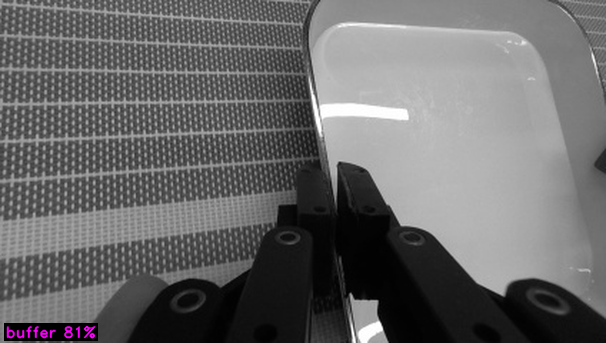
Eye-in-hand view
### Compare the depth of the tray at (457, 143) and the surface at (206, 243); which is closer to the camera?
surface at (206, 243)

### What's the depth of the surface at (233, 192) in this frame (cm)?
11.4

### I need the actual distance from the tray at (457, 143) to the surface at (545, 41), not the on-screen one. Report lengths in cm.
8.1

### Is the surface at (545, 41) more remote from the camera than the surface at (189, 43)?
yes

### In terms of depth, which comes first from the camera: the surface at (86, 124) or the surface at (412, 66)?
surface at (86, 124)

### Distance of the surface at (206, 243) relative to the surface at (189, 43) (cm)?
7.9

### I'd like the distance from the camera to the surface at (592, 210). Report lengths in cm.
14.1

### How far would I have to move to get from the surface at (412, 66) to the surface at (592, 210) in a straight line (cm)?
10.5

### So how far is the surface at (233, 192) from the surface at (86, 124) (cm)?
5.5

